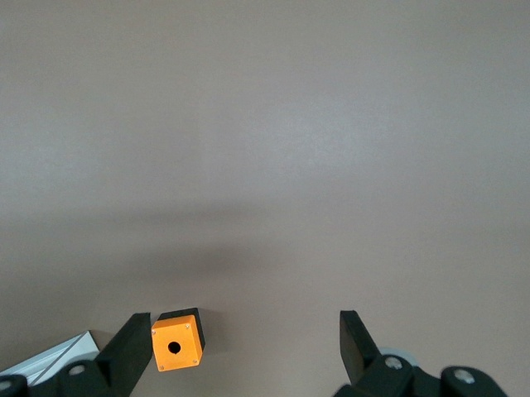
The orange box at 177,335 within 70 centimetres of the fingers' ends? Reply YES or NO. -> YES
